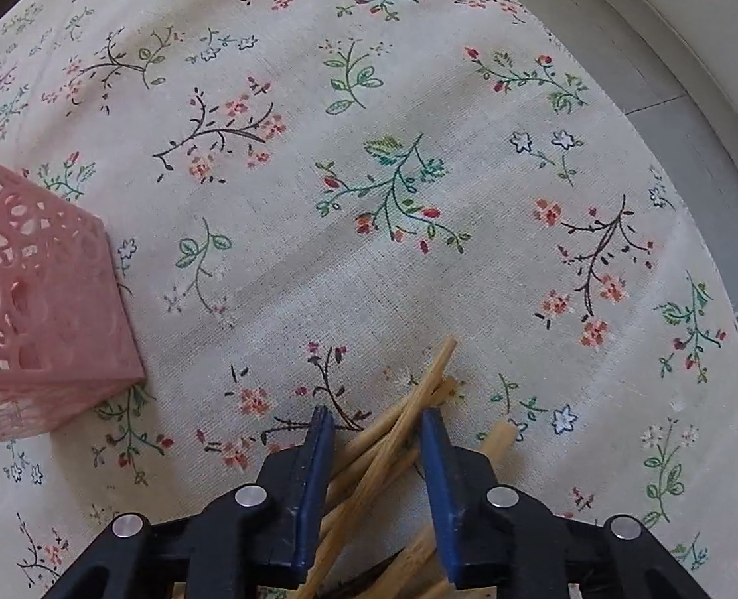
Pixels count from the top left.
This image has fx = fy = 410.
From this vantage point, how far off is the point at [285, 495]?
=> Roughly 8.1 centimetres.
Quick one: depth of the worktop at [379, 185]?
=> Maybe 13.7 centimetres.
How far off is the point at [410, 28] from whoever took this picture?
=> It's roughly 15.0 centimetres from the lens.
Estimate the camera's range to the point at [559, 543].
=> Estimated at 6.0 centimetres.
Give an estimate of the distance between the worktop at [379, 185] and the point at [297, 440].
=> Roughly 8.9 centimetres in a straight line.
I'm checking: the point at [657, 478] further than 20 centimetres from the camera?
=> No.
